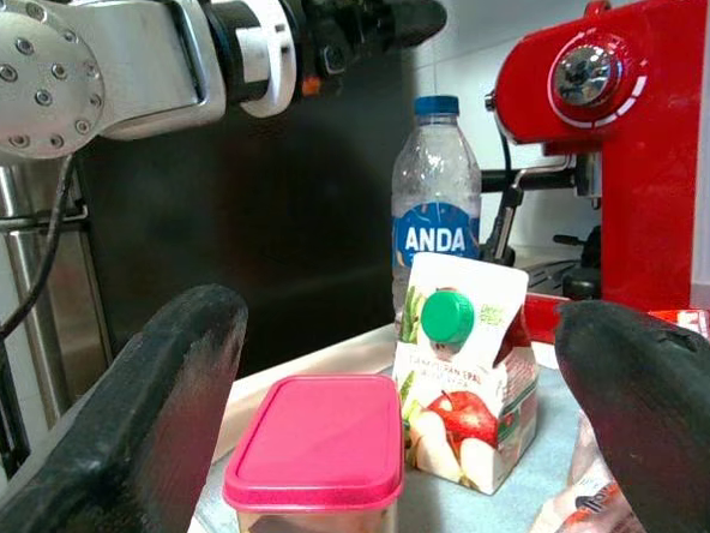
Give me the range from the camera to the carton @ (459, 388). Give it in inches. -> 10 in
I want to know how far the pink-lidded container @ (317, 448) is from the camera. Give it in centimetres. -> 19 cm
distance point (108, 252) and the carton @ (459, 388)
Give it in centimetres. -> 37 cm
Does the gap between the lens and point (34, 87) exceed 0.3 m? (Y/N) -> N
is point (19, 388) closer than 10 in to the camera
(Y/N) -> N
